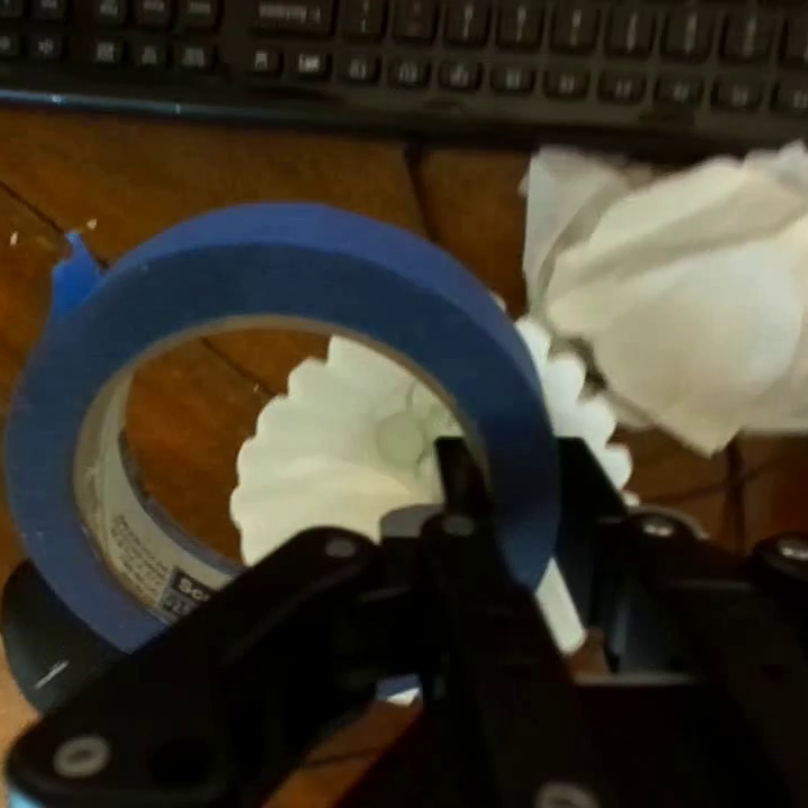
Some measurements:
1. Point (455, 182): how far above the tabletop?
Its height is 0.0 cm.
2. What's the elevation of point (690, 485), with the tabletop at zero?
It's 0.0 cm up.
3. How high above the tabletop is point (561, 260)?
It's 3.4 cm up.
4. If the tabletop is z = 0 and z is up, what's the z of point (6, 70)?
Its height is 2.4 cm.
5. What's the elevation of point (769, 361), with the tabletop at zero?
Its height is 3.9 cm.
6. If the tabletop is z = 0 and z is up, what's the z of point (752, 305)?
It's 4.3 cm up.
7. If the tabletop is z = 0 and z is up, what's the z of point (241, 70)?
It's 2.4 cm up.
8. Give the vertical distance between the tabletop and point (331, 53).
It's 2.3 cm up.
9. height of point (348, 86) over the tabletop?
Its height is 2.4 cm.
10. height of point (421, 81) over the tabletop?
It's 2.5 cm up.
